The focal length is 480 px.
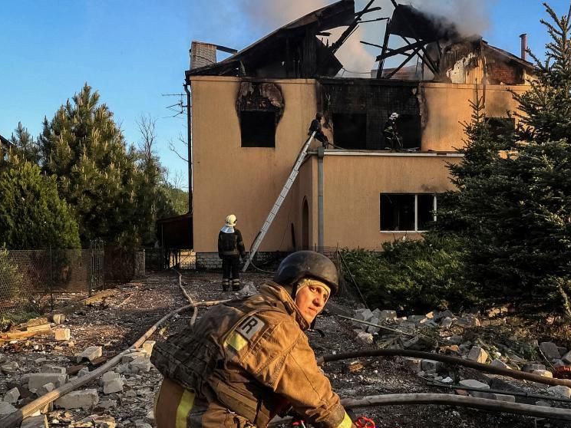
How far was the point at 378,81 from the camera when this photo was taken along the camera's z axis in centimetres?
1923

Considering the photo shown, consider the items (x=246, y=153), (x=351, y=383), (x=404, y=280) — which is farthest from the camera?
(x=246, y=153)

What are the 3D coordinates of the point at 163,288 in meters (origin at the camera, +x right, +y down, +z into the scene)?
(-3.33, 2.04, 13.39)

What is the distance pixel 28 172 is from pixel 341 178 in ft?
29.0

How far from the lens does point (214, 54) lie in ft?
81.0

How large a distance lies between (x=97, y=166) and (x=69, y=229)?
3.66 m

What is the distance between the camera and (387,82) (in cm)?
1924

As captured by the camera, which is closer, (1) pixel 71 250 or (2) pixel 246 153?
(1) pixel 71 250

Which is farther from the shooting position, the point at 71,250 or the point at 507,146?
the point at 71,250

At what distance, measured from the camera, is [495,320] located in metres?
8.04

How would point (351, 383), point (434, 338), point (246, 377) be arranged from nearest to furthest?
1. point (246, 377)
2. point (351, 383)
3. point (434, 338)

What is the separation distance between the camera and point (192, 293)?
474 inches

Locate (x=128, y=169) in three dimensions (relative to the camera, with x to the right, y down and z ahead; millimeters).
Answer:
(-5035, -1447, 15872)

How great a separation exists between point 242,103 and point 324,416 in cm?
1754

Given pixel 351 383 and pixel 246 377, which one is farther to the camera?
pixel 351 383

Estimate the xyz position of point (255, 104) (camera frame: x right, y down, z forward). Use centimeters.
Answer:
(-112, -421, 1862)

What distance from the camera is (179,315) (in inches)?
361

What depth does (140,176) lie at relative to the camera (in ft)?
52.9

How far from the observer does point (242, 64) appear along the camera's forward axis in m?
19.3

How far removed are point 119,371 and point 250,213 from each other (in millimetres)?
13090

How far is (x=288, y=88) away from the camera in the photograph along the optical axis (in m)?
18.8

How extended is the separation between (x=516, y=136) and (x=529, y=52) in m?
1.42

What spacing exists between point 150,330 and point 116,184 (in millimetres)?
8472
